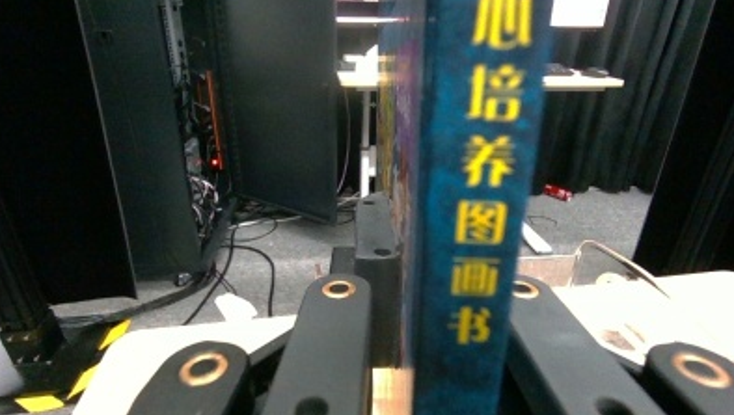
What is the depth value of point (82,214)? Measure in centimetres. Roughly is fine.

approximately 110 centimetres

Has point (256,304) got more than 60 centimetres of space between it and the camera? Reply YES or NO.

YES

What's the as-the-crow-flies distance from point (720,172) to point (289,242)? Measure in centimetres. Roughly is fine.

approximately 158 centimetres

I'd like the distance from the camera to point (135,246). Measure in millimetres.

approximately 1432 millimetres

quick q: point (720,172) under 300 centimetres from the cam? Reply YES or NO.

YES

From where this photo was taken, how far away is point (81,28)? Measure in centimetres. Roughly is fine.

approximately 92 centimetres

